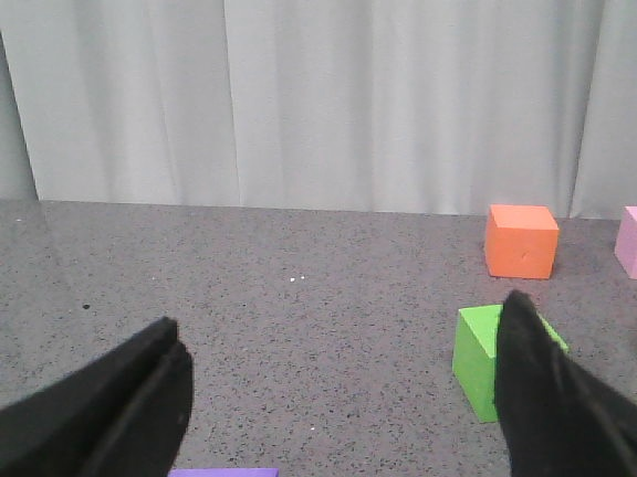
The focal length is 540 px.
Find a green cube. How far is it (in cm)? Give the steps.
Position in the image: (476, 339)
Edge pixels: (474, 409), (478, 307)
Apparent size = √((478 - 474)² + (409 - 307)²) = 102 px
True size ≈ 7.8 cm
Distance from the camera = focal length × true size / apparent size = 540 × 7.8 / 102 = 41.3 cm
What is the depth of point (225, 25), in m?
0.65
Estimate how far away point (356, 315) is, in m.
0.53
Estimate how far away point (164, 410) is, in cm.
9.4
